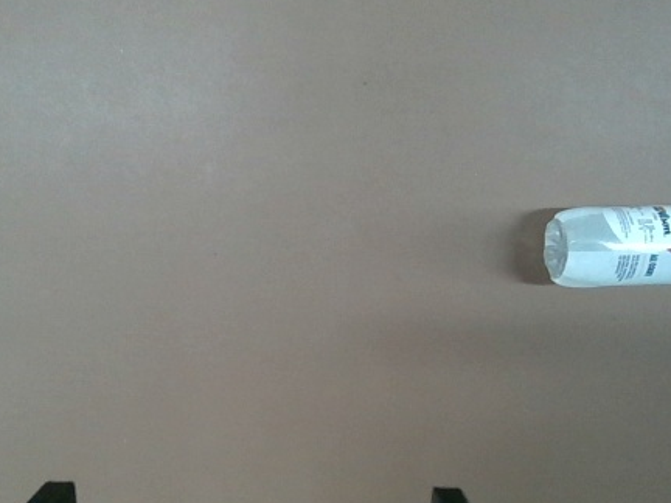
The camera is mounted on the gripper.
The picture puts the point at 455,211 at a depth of 612 millimetres.
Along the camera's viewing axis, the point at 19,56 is 575 millimetres out.
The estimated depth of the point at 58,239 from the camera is 604 millimetres.
